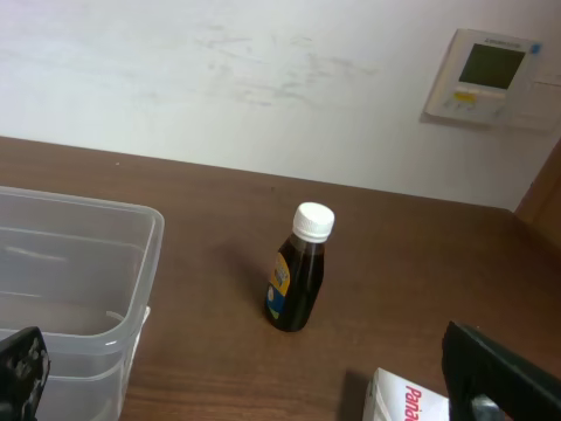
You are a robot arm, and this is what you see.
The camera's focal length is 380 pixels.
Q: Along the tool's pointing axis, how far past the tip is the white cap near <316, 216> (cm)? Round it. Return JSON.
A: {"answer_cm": 19}
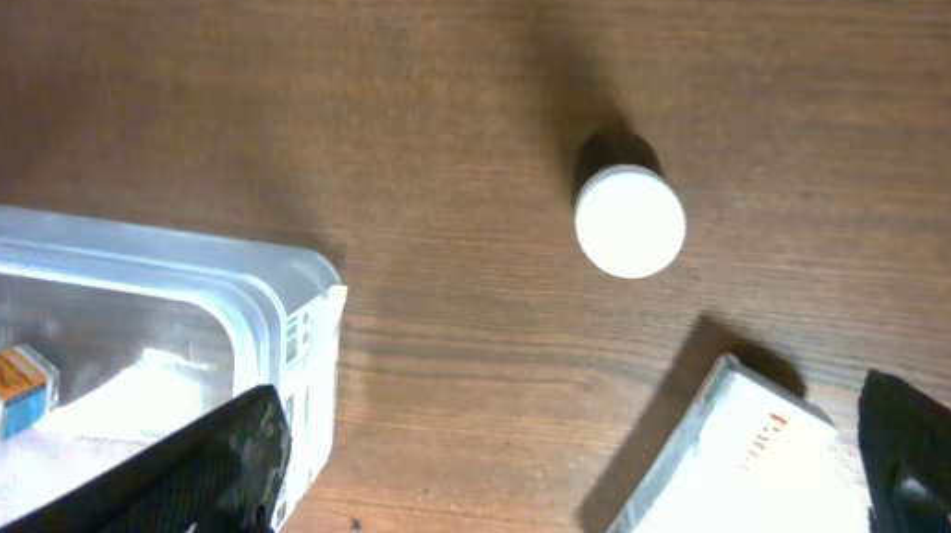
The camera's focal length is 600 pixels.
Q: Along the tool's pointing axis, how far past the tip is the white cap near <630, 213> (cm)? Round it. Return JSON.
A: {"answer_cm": 8}
